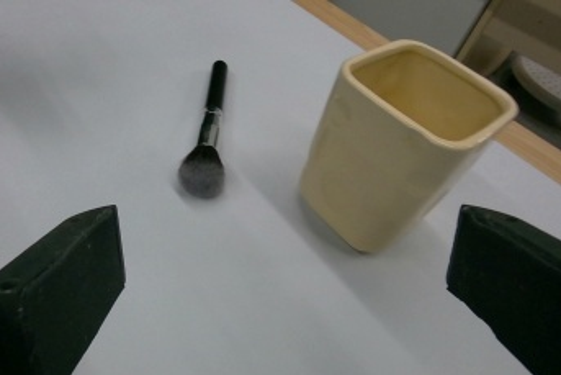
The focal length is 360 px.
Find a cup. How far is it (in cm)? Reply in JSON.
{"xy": [378, 177], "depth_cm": 19.8}
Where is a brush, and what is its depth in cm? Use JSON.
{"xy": [200, 172], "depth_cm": 24.6}
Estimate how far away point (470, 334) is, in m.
0.23
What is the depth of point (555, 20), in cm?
107.2
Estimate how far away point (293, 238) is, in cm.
25.3
